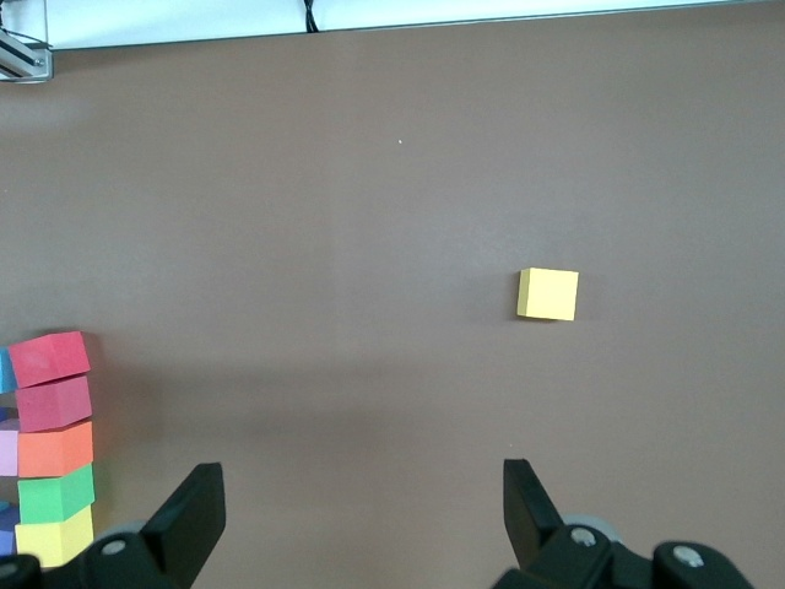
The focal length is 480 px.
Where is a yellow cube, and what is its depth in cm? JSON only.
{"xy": [546, 295], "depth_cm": 60.1}
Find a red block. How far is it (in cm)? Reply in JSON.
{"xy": [53, 356], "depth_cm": 63.1}
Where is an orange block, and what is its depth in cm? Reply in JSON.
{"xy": [53, 453], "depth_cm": 63.5}
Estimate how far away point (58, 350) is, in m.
0.638
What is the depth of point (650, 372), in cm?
65.0
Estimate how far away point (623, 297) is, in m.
0.651
